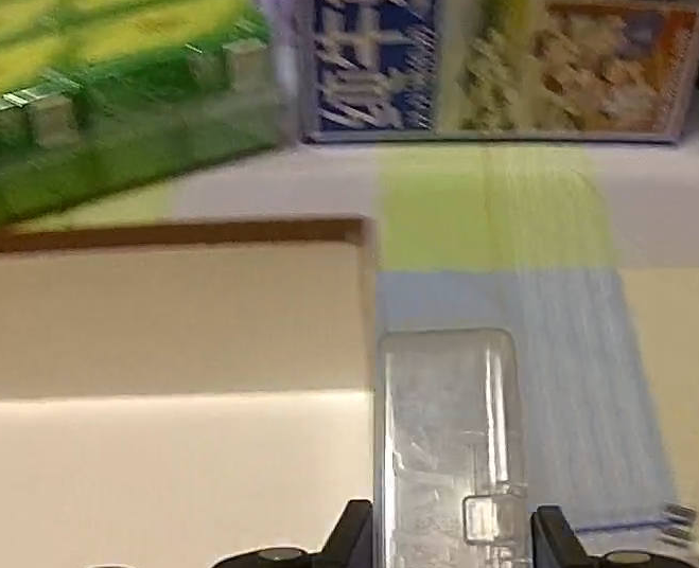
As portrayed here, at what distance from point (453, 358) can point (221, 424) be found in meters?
0.267

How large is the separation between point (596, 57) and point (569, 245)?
0.137 m

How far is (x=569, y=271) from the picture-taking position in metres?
0.472

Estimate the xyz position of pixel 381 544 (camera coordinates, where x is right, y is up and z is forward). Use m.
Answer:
(0.005, -0.046, 0.135)

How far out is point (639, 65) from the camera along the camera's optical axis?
0.512 meters

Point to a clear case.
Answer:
(452,504)

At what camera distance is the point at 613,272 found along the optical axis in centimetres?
47.0

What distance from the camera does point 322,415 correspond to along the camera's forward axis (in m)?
0.400

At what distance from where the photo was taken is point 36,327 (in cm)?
37.2

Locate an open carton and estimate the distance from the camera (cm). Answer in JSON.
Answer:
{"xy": [54, 335], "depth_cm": 37.5}

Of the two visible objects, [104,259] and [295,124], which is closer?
[104,259]

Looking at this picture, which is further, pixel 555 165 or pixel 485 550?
pixel 555 165

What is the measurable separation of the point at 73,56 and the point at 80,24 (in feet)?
0.160

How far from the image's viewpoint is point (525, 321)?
44.4 cm

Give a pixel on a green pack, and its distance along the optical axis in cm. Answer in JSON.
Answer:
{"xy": [75, 70], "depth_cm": 47.6}

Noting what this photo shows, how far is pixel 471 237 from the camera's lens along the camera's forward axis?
0.496 m

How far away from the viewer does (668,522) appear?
34.7 cm

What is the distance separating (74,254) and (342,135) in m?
0.266

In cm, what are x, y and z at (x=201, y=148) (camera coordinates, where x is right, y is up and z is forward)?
(-10.4, 9.4, 53.8)

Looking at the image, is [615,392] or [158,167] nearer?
[615,392]
